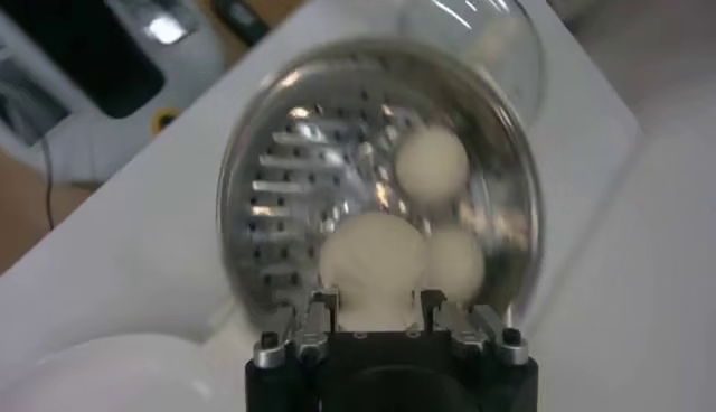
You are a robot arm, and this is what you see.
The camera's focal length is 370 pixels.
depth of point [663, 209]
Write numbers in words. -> Twenty-six inches
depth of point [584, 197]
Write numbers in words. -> Twenty-five inches
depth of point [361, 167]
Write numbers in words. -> Fifteen inches
